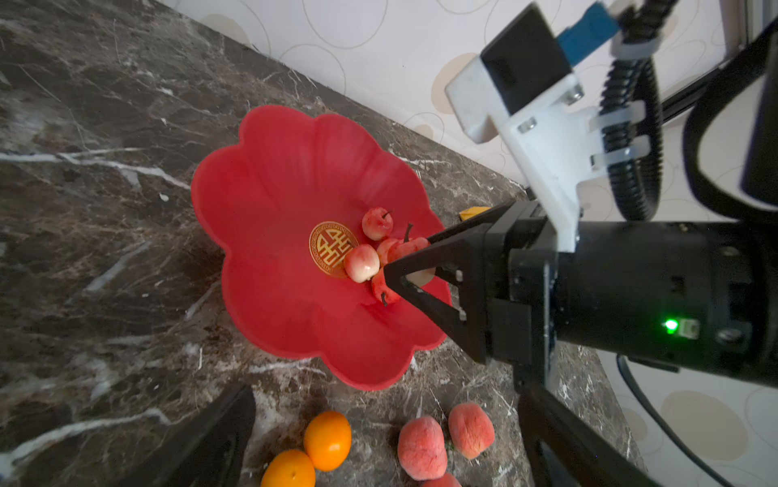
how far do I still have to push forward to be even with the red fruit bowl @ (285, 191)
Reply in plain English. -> Along the tool axis, the red fruit bowl @ (285, 191) sits beyond the tool tip by 20.1 cm.
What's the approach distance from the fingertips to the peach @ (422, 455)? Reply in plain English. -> Along where the gripper points, the separation between its tips and the peach @ (422, 455) is 5.9 cm.
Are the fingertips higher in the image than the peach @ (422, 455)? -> Yes.
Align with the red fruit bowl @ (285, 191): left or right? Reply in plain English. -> The red fruit bowl @ (285, 191) lies to the gripper's left.
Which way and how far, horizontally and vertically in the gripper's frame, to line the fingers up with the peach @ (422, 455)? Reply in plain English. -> The alignment correction needed for the peach @ (422, 455) in the gripper frame is 3.0 cm right and 14.9 cm down.
